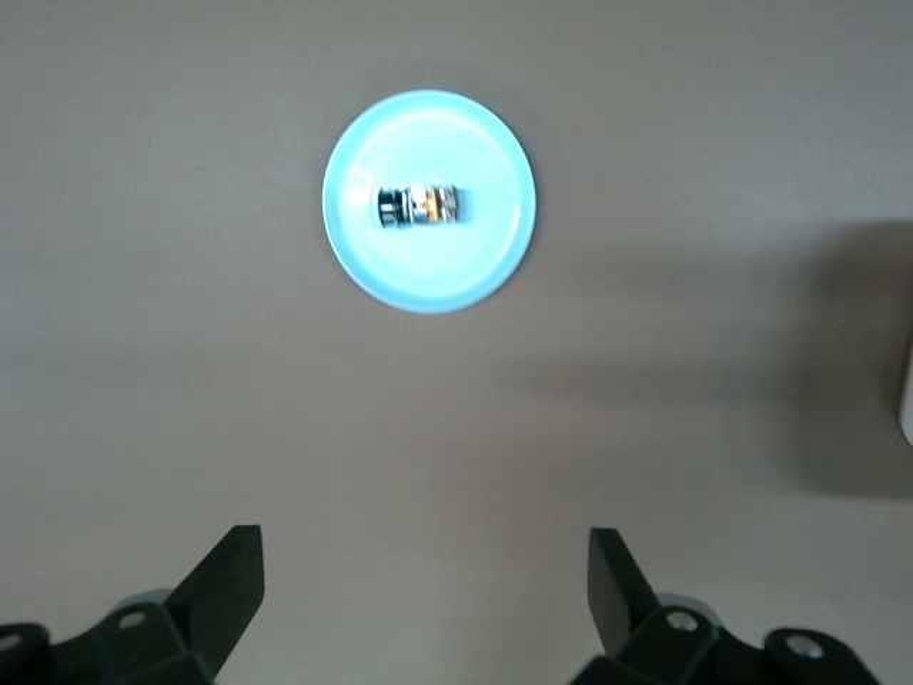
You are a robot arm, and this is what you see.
In this camera frame, the fingers aim at the light blue plate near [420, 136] once they move up.
